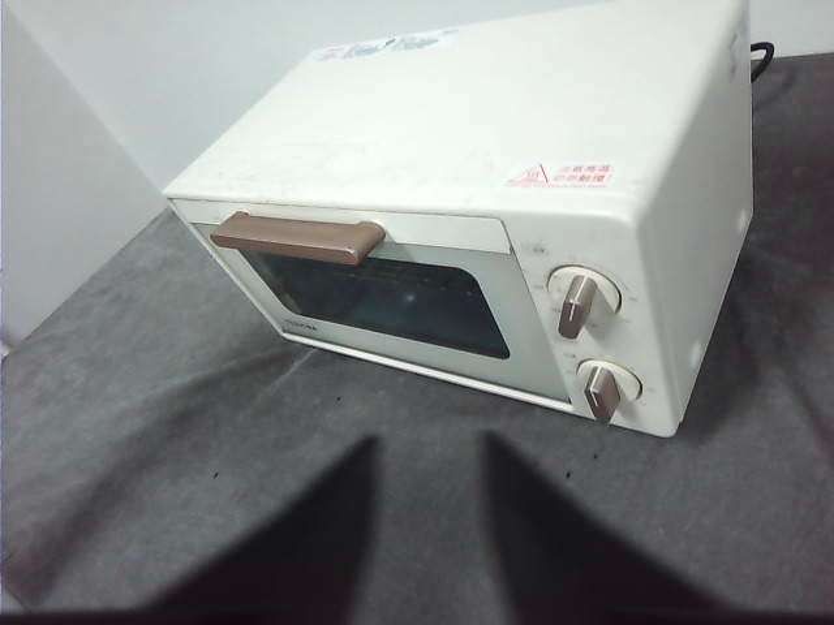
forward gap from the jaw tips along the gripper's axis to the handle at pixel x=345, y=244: 21.4 cm
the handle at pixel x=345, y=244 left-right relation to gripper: left
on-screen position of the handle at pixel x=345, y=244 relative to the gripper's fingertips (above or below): above
